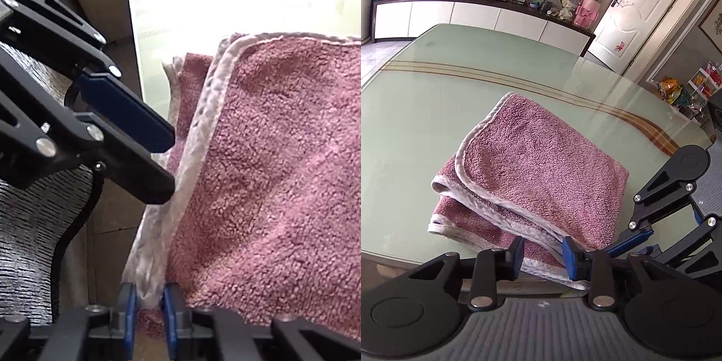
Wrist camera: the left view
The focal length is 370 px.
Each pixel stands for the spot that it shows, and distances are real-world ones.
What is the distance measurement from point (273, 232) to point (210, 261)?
0.034m

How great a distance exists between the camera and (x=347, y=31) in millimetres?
246

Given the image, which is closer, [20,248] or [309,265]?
[309,265]

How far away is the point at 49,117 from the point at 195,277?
9.9 centimetres

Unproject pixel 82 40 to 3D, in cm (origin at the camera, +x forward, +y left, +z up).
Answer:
(16.4, 4.6, 6.8)

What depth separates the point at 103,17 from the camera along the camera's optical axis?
821 mm

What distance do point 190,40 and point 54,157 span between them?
18.6cm

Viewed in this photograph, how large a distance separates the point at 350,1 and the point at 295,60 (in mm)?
123

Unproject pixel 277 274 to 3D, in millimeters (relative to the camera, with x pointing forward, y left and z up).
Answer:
(154, -43, -40)

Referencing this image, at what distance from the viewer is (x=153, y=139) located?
0.598 feet

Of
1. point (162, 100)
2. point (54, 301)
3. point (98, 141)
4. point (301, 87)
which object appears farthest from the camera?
point (54, 301)

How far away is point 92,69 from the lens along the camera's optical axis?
169mm

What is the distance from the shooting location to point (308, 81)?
0.205m

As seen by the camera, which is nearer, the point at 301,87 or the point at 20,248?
the point at 301,87

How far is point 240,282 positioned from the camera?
0.518 ft

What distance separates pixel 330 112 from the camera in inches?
7.58

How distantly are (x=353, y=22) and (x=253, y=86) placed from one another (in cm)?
12.5

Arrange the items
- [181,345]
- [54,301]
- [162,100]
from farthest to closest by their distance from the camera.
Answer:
[54,301]
[162,100]
[181,345]

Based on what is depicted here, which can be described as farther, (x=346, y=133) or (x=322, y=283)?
(x=346, y=133)

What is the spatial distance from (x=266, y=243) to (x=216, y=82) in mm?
96

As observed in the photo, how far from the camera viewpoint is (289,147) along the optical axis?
192 millimetres

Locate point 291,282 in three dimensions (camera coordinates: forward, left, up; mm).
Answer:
(151, -49, -43)

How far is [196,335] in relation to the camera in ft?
0.300
